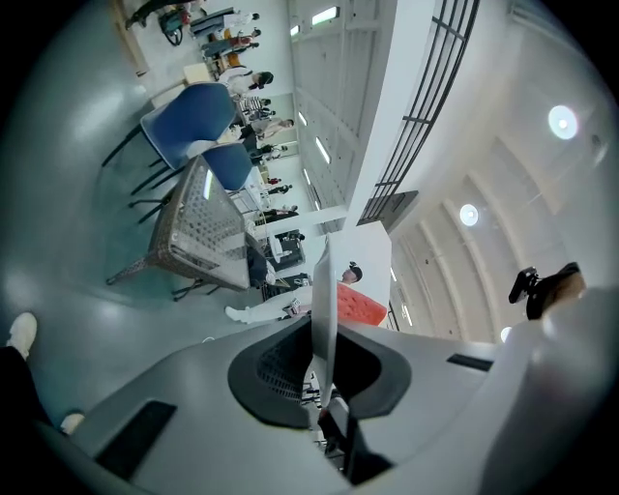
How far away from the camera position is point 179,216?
445 mm

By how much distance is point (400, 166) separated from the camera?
97.02 inches

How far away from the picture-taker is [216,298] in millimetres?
1359

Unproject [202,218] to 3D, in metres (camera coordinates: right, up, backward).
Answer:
(-0.525, 0.121, -0.600)

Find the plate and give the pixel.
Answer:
(325, 285)

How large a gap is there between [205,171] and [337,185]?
4272 mm

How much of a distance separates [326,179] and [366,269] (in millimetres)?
3605

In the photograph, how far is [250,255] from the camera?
132.5 cm

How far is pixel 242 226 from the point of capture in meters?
1.08

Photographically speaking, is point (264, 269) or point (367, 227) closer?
point (264, 269)

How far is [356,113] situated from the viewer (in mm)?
2170

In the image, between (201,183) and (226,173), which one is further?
(226,173)

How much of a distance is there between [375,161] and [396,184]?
4.017ft

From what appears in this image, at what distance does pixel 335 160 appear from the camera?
3981 mm

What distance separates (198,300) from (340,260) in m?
3.31

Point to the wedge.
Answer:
[363, 307]

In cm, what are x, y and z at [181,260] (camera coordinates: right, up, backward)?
(-47.3, -5.9, -42.2)

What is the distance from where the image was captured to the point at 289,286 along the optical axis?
2.94 m

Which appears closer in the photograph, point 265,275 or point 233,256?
point 233,256
